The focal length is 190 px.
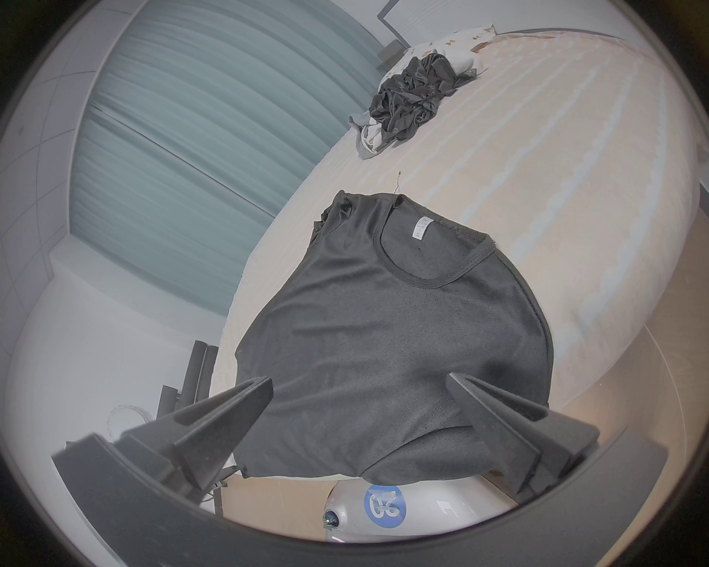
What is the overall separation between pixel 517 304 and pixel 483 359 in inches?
1.96

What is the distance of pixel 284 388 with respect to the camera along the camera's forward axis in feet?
0.93

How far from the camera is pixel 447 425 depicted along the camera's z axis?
11.5 cm

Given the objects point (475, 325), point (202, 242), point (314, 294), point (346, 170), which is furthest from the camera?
point (202, 242)

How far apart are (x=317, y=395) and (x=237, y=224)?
74.28 inches

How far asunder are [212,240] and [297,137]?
1.28 metres

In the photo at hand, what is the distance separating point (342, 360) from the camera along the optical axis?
0.23 m

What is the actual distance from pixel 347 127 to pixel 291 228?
1.17 m

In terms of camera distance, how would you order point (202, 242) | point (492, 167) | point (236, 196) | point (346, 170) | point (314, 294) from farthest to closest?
1. point (202, 242)
2. point (236, 196)
3. point (346, 170)
4. point (314, 294)
5. point (492, 167)

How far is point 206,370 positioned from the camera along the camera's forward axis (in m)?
1.74

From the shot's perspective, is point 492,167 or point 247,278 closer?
point 492,167

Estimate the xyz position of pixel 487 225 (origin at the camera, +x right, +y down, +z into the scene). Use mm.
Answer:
(135, -59, 166)

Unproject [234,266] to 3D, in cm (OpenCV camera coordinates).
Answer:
(-133.0, -19.0, 191.5)

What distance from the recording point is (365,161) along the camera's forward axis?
497 millimetres

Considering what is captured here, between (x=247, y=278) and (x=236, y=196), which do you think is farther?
(x=236, y=196)

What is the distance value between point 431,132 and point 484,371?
428 millimetres

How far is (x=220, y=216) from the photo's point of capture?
151.5 centimetres

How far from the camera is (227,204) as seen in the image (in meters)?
1.46

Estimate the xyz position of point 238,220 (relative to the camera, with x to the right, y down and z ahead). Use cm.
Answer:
(-109.4, -59.0, 159.1)

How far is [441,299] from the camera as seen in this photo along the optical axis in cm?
17.2

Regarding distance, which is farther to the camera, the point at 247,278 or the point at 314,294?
the point at 247,278

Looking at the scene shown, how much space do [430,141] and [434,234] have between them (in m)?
0.24

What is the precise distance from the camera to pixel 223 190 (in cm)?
137.3
